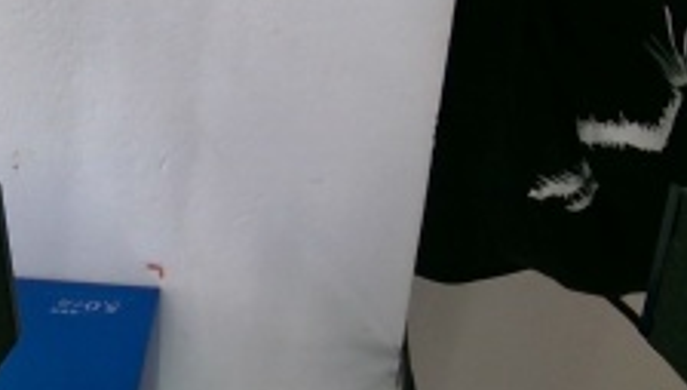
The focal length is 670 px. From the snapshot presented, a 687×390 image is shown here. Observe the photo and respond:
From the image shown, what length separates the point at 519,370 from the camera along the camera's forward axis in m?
1.191

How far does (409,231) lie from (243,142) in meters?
0.106

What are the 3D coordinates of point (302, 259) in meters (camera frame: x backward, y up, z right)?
(-0.376, -0.036, -0.024)

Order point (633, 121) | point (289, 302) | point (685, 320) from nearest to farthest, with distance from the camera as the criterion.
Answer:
point (685, 320)
point (289, 302)
point (633, 121)

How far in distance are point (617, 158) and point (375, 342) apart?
191 millimetres

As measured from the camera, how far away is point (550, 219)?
469mm

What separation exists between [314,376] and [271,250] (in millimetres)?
86

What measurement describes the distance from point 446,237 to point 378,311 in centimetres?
10.6

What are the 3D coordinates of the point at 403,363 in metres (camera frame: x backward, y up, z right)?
(-0.409, -0.102, 0.035)

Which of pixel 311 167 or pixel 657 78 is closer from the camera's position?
pixel 311 167

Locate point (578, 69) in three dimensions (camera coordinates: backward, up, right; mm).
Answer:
(-413, 75, 138)

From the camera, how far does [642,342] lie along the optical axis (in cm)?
121.5

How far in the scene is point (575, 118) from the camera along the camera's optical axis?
43.0cm

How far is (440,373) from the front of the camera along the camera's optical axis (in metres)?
1.163

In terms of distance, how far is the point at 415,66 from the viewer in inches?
13.92

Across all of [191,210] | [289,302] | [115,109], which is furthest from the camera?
[289,302]

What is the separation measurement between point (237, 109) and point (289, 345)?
143mm

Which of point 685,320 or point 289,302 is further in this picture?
point 289,302

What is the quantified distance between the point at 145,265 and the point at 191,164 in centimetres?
6.4

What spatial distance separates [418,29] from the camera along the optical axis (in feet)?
1.141

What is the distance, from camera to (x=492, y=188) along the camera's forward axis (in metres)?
0.456

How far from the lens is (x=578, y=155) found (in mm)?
442

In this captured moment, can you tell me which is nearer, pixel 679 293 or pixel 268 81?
pixel 679 293
